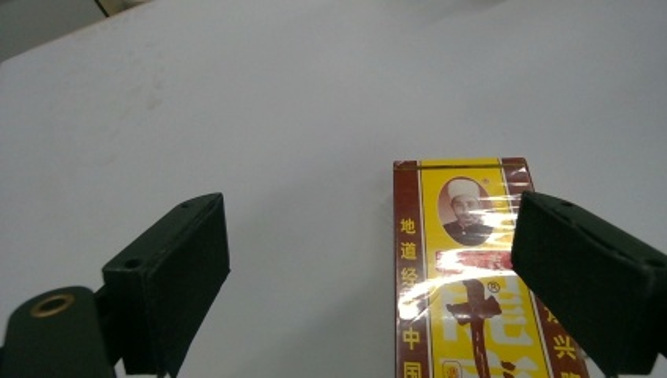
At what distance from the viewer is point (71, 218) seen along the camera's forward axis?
205 mm

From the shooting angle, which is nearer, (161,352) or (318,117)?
(161,352)

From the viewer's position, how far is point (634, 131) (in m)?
0.18

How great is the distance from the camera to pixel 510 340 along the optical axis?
112 millimetres

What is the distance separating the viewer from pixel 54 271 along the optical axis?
0.604 ft

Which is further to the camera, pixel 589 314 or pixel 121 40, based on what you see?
pixel 121 40

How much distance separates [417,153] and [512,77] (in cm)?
8.6

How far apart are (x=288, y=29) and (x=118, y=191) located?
0.18m

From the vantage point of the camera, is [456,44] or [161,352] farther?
[456,44]

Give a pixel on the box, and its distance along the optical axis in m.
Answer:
(463,260), 0.129 m

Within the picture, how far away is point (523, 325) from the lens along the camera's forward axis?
0.373 feet

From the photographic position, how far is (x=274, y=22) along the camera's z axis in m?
0.30

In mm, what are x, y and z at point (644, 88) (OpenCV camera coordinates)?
(177, -57, 194)

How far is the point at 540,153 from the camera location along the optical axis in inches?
7.06

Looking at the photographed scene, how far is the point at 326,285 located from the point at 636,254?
116 millimetres

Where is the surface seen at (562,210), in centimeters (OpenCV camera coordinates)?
(5.4, 0.5, 8.0)

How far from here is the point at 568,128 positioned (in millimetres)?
186
